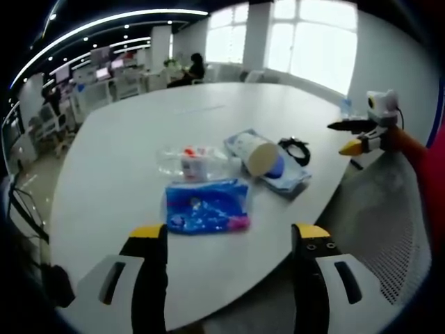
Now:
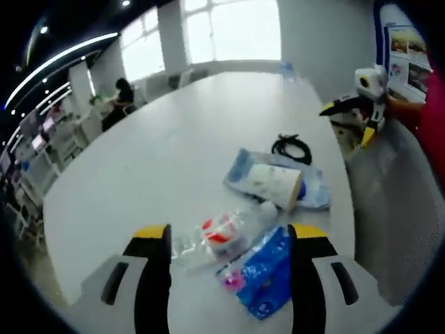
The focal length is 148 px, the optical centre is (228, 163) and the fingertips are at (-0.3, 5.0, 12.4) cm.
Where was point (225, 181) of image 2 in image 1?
[225, 140]
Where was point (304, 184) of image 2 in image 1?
[282, 169]
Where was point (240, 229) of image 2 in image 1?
[207, 158]
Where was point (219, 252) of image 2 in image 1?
[184, 165]
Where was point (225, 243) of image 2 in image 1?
[191, 159]
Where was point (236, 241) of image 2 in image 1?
[198, 162]
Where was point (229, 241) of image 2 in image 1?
[194, 159]
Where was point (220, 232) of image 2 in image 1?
[193, 149]
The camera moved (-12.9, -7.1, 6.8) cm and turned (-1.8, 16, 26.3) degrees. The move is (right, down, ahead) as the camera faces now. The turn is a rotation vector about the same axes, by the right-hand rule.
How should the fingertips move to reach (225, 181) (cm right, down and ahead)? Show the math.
Same point in image 1: (225, 140)
Lens distortion: small
Without the rotation = (225, 140) rotated by (1.8, -16, -26.3) degrees = (172, 148)
Disparity in x = 172 - 225 = -53 px
Pixels from centre = 172 - 228 = -56 px
Depth = (focal length × move right - pixels from centre × move ahead) / disparity = (148 × (-12.9) - (-56) × 6.8) / (-53) = (-1909.2 - (-380.8)) / (-53) = -1528.4 / (-53) = 28.8 cm
Right of the camera = (x - centre x) × depth / focal length = (225 - 228) × 28.8 / 148 = -0.6 cm
Down from the camera = (y - centre y) × depth / focal length = (181 - 163) × 28.8 / 148 = 3.5 cm
From the fingertips = (right, down, depth) - fingertips = (-0.6, 3.5, 28.8) - (-0.3, 5.0, 12.4) = (-0.3, -1.5, 16.4) cm
Would closing now pinch that exact spot? no
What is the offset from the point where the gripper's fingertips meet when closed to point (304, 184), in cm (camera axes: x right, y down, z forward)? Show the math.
Same point in image 1: (282, 169)
Lens distortion: too large to triangulate
Depth ≈ 27.1 cm
Right of the camera ≈ 15.4 cm
Down from the camera ≈ 4.3 cm
From the fingertips = (right, down, depth) - fingertips = (15.4, 4.3, 27.1) - (-0.3, 5.0, 12.4) = (15.7, -0.7, 14.7) cm
Would closing now pinch that exact spot? no
